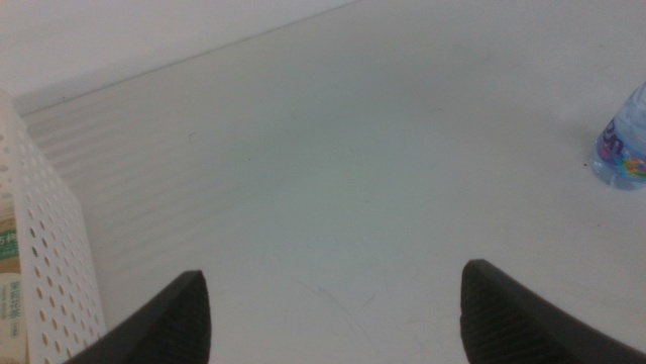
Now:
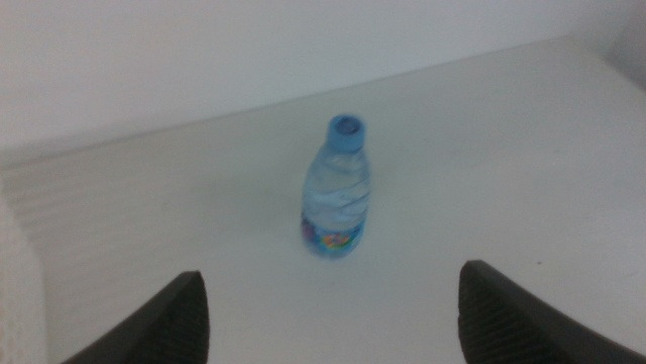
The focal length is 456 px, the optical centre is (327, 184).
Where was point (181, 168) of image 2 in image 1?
[201, 95]
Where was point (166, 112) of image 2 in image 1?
[178, 38]
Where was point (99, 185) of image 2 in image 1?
[123, 119]
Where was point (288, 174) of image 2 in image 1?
[310, 92]
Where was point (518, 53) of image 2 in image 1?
out of view
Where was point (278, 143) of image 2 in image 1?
[297, 60]
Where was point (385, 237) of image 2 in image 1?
[416, 147]
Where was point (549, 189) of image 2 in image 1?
[592, 82]
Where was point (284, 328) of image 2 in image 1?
[320, 243]
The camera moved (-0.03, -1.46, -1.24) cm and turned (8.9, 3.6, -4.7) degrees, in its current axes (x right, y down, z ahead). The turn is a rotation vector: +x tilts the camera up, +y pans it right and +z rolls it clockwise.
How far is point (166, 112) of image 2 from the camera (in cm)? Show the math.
In image 1: (178, 38)
Lens distortion: small
Corrected for the turn = (178, 38) rotated by (-8.9, -3.6, 4.7) degrees = (162, 98)
Disparity in y = 98 - 112 = -14 px
Pixels from centre = 98 - 184 = -86 px
Depth = (focal length * move down - pixels from centre * move ahead) / disparity = (456 * (-1.46) - (-86) * (-1.24)) / (-14) = (-665.76 - 106.64) / (-14) = -772.4 / (-14) = 55.2 cm
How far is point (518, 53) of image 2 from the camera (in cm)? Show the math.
In image 1: out of view, so can't triangulate
Depth ≈ 76.1 cm
